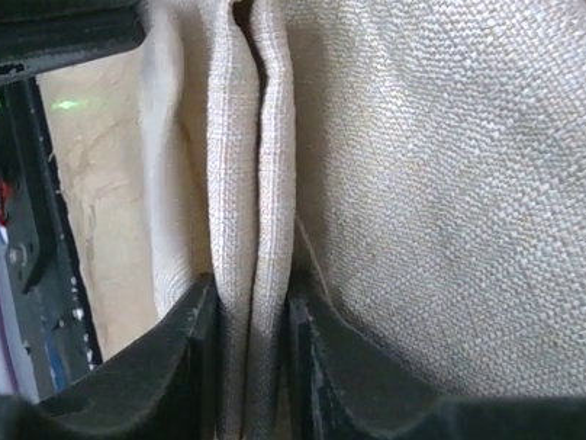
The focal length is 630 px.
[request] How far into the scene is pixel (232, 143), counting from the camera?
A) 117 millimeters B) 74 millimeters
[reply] A) 117 millimeters
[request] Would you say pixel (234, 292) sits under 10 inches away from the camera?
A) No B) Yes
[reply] B) Yes
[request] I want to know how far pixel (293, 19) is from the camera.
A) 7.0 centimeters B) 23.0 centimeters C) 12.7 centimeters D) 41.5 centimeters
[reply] C) 12.7 centimeters
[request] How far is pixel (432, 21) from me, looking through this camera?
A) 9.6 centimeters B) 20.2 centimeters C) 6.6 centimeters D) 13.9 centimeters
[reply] A) 9.6 centimeters
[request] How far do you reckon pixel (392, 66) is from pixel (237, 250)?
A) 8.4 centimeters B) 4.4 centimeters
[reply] B) 4.4 centimeters
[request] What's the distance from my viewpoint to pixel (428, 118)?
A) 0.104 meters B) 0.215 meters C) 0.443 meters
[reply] A) 0.104 meters
